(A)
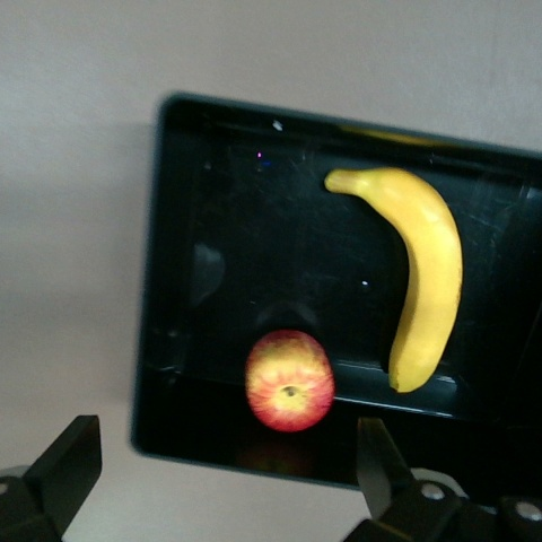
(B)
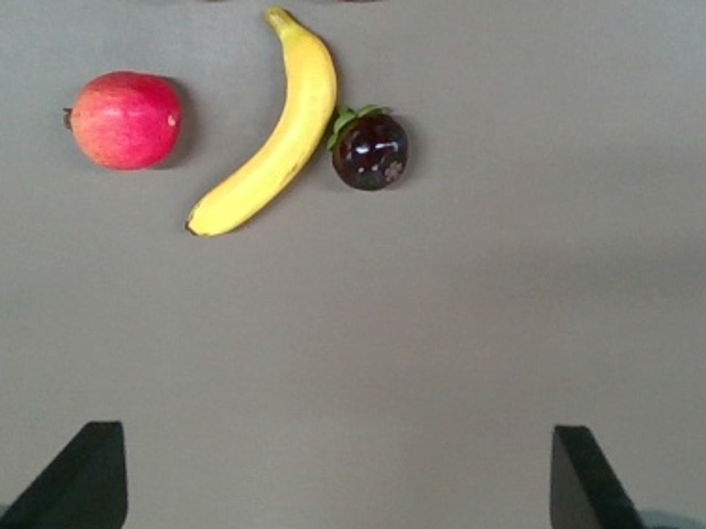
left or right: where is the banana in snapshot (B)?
left

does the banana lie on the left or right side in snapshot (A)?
right

